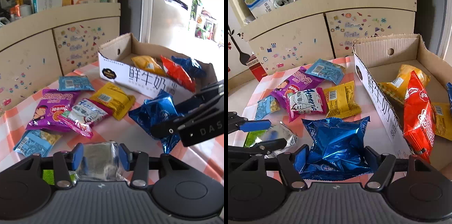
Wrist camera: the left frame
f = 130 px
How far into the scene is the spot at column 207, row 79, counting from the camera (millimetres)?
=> 276mm
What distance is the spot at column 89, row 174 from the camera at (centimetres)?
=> 10.9cm
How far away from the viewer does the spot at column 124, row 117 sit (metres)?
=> 0.247m
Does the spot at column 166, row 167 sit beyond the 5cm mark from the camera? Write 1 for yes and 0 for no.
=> 1
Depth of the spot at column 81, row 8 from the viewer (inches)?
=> 10.7in
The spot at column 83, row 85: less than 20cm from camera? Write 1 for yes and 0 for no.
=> 0
